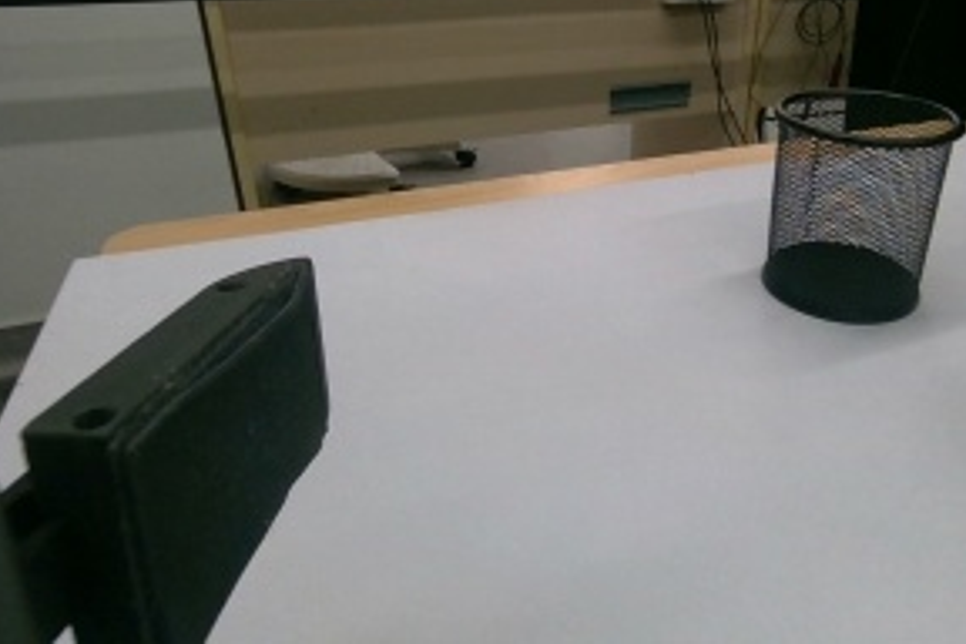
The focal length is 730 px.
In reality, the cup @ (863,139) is 7.5 centimetres wide.
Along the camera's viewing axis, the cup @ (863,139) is 32.5 centimetres out.
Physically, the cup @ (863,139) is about 12.7 centimetres in length.
